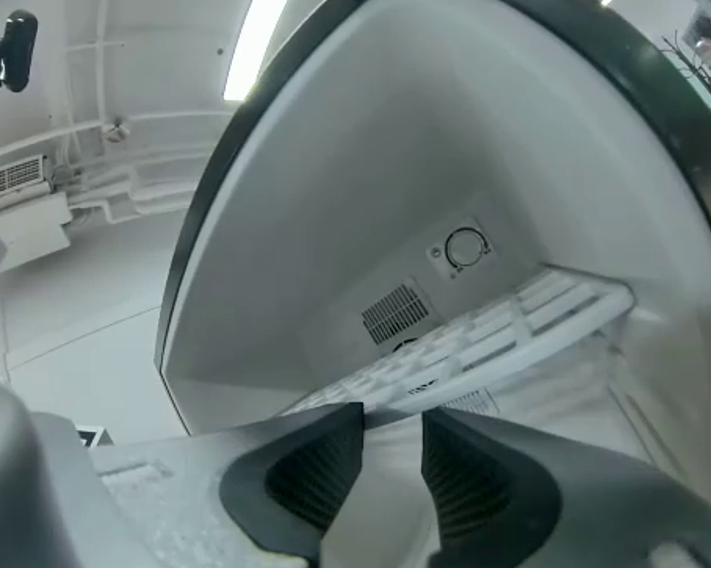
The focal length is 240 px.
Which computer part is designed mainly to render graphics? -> The GPU, or graphics card
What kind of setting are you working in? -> You are indoors, in a room with a lit white ceiling, facing into an open, pale-lined compartment.
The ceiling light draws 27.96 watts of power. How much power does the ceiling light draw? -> The ceiling light draws 27.96 watts.
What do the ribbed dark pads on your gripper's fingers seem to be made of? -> Rubber or plastic
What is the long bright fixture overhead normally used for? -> Lighting the room
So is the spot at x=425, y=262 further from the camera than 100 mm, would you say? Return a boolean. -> true
